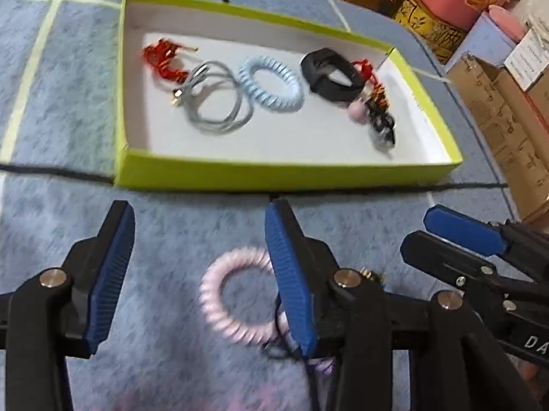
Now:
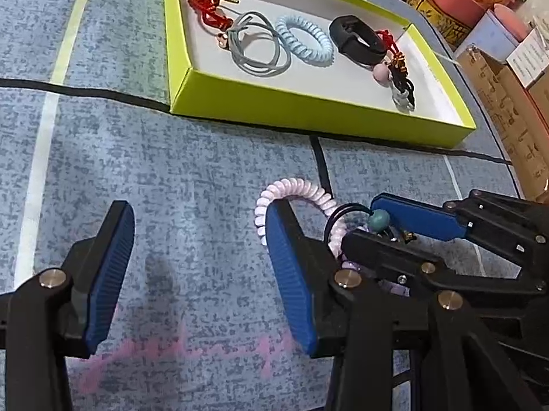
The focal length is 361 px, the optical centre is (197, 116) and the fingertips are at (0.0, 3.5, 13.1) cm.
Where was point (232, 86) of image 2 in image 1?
[175, 161]
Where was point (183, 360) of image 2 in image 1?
out of view
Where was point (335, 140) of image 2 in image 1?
[298, 197]
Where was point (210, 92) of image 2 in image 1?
[153, 166]
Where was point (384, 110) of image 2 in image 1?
[354, 164]
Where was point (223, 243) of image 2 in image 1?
[166, 319]
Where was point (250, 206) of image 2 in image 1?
[196, 281]
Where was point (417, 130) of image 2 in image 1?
[394, 176]
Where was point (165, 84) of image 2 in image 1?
[112, 154]
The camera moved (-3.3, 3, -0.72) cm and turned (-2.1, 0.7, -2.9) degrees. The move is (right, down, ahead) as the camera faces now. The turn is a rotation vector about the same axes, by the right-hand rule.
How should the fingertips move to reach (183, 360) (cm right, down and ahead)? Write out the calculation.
Match in image 1: out of view, so can't triangulate
Estimated depth ≈ 11.9 cm
Right of the camera ≈ -0.6 cm
Down from the camera ≈ 9.7 cm
Offset = (right, down, depth) - fingertips = (-0.6, 9.7, 11.9) - (0.0, 3.5, 13.1) = (-0.6, 6.2, -1.2) cm
Between the fingers? no
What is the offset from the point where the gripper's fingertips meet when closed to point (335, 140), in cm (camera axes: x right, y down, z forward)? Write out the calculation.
Match in image 1: (298, 197)
Lens distortion: small
With the camera's turn undone = (298, 197) rotated by (2.1, -0.7, 2.9) degrees = (289, 188)
Parallax in y = 188 - 140 = 48 px
Pixels from centre = 188 - 116 = 72 px
Depth = (focal length * move down - pixels from centre * move ahead) / parallax = (361 * 3 - 72 * (-0.72)) / 48 = (1083 - (-51.84)) / 48 = 1134.84 / 48 = 23.6 cm
Right of the camera ≈ 9.5 cm
Down from the camera ≈ 1.7 cm
Offset = (right, down, depth) - fingertips = (9.5, 1.7, 23.6) - (0.0, 3.5, 13.1) = (9.5, -1.8, 10.5) cm
Between the fingers? no
